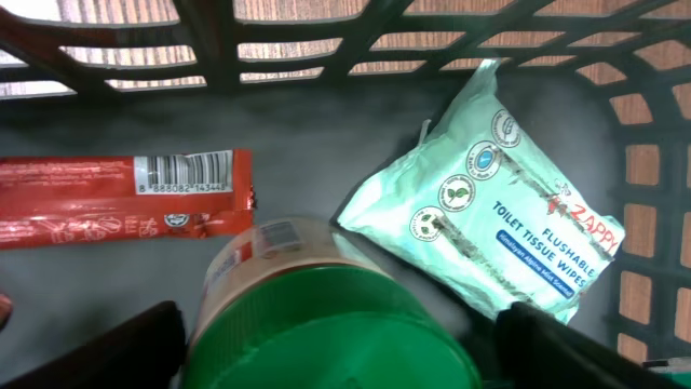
Q: If the image is rotated 180 degrees, which side of the teal packet at (x=473, y=209) does the barcode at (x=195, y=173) end up on: right or left? Answer in JSON.
A: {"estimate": "right"}
Q: Going from the top of the image toward the bottom, which do you get to later: the green ribbed cap at (x=327, y=329) or the teal packet at (x=473, y=209)? Answer in JSON.
A: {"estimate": "the green ribbed cap"}
Q: True or false: from the camera, it is false that the barcode is left of the teal packet at (x=473, y=209)? Answer in JSON.
A: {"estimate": "false"}
Q: Scrolling through this picture from its lower end, which of the green ribbed cap at (x=327, y=329) or the barcode do you come across first? Answer in JSON.
A: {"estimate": "the green ribbed cap"}
